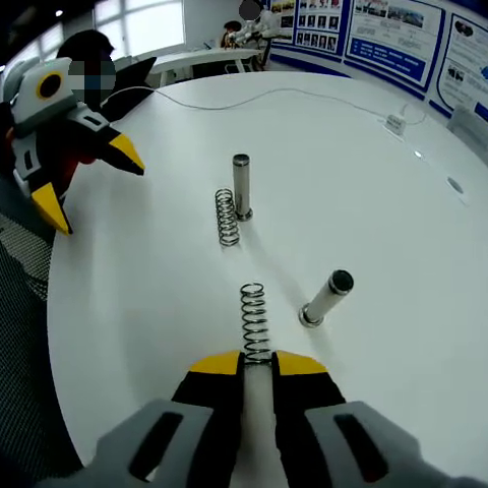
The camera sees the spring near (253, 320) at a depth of 5 in.
